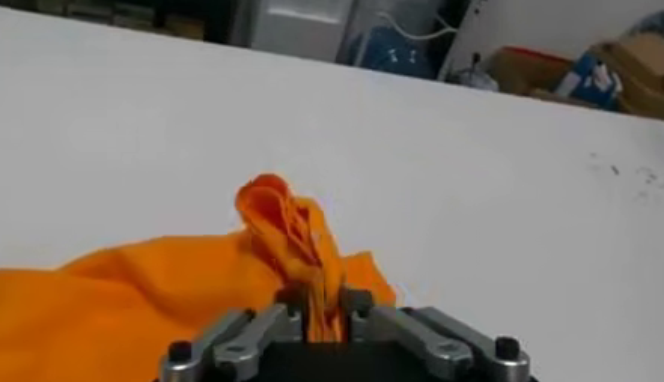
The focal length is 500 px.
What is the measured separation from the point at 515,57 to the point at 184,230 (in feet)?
6.935

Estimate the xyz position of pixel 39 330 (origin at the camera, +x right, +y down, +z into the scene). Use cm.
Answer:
(-15.0, 7.1, 24.5)

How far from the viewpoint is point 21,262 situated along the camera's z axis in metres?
0.312

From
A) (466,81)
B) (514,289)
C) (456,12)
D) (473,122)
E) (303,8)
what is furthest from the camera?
(466,81)

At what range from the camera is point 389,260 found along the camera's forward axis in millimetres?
409

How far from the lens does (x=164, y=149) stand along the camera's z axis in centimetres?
42.9

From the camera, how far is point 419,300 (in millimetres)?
387

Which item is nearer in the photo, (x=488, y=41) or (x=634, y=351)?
(x=634, y=351)

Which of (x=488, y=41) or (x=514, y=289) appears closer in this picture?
(x=514, y=289)

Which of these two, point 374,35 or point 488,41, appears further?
point 488,41

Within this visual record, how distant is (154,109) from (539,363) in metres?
0.395

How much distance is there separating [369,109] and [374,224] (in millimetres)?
191

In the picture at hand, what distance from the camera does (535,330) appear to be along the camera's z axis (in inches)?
15.68

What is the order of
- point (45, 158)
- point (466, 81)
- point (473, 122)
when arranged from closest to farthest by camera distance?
point (45, 158)
point (473, 122)
point (466, 81)

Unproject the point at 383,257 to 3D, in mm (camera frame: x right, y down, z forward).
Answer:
(41, 54, 409)

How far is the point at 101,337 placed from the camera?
265 mm

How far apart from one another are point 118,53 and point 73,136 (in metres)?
0.150

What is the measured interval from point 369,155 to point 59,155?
0.287m

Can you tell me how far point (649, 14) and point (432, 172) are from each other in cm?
225.9

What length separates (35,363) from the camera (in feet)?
0.771

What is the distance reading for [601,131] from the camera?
2.315 ft

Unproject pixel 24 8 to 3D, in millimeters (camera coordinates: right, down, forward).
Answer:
(-1071, -637, 1635)

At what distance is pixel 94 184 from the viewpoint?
37.9 cm
